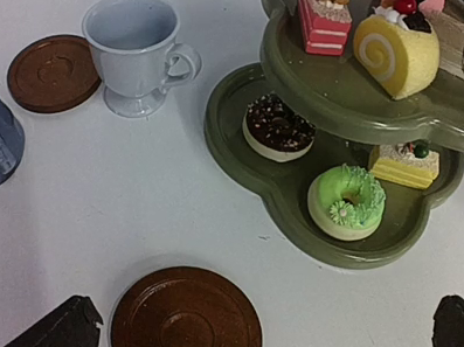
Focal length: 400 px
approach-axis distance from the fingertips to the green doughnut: 22 centimeters
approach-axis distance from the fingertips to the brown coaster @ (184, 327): 11 centimeters
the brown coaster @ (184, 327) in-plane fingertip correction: 6 centimeters left / 16 centimeters down
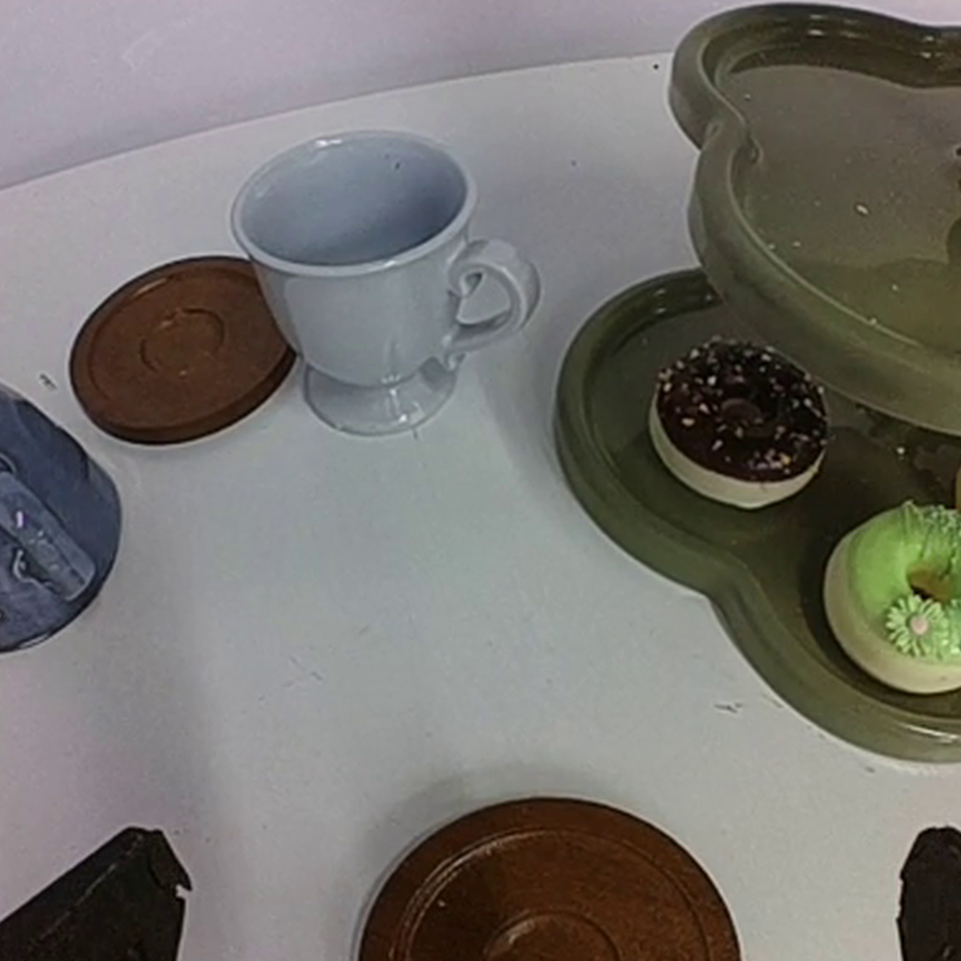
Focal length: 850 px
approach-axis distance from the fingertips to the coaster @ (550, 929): 8 centimeters
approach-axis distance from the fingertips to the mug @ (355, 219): 27 centimeters
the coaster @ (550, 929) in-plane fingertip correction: 0 centimeters right / 13 centimeters down
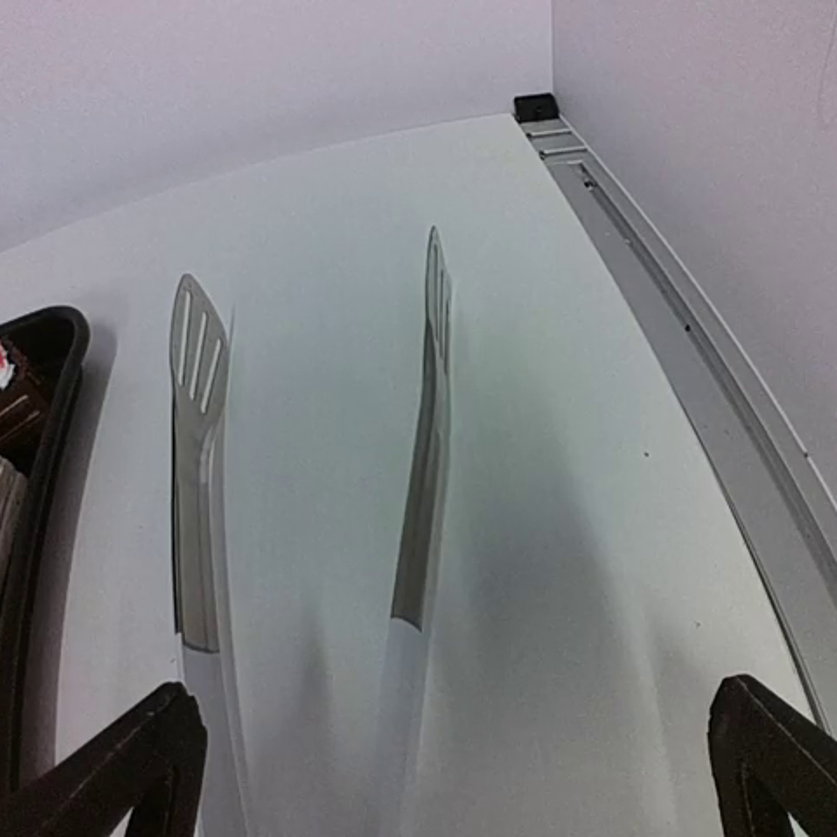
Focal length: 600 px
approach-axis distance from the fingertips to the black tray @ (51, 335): 19 centimeters
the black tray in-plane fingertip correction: 21 centimeters left / 1 centimeter up
